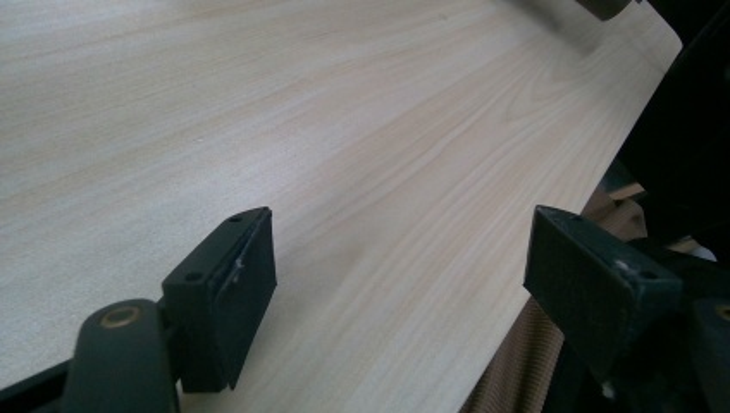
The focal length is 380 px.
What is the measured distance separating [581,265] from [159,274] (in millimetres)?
117

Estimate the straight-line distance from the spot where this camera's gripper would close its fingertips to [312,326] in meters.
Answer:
0.048

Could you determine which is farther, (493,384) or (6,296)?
(493,384)

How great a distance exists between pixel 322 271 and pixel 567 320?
0.278ft

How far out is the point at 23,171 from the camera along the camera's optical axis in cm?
11.2

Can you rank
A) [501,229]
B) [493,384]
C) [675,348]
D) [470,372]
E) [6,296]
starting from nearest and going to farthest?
[675,348] → [6,296] → [470,372] → [501,229] → [493,384]

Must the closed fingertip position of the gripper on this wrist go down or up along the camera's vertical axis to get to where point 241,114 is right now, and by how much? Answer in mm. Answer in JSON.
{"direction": "up", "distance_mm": 45}

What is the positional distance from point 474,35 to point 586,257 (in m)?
0.224

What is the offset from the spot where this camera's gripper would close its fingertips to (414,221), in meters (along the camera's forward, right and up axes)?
(0.056, 0.013, 0.001)

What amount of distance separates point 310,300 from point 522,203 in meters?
0.134

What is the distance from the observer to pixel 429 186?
0.182 meters

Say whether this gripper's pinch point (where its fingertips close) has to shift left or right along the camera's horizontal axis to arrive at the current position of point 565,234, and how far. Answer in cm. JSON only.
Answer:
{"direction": "right", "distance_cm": 3.5}

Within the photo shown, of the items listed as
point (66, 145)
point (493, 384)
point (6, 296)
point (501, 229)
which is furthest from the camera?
point (493, 384)

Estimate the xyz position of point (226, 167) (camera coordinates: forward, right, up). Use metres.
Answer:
(0.141, -0.052, 0.015)

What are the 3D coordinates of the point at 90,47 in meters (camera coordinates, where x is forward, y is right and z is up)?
(0.137, -0.101, 0.059)

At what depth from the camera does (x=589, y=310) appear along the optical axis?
2.97 inches

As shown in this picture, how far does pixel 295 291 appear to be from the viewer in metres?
0.134

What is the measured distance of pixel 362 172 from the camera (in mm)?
167

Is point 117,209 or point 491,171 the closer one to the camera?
point 117,209

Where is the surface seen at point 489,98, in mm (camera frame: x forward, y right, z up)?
(234, 78, 68)

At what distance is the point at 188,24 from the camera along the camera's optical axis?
159 millimetres

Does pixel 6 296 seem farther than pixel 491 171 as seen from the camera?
No

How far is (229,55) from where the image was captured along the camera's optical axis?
16.2 centimetres

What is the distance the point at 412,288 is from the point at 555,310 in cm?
7.2

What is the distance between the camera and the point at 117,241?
0.116 m

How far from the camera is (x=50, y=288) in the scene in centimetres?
10.4

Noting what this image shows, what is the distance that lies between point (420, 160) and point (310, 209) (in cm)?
6.6
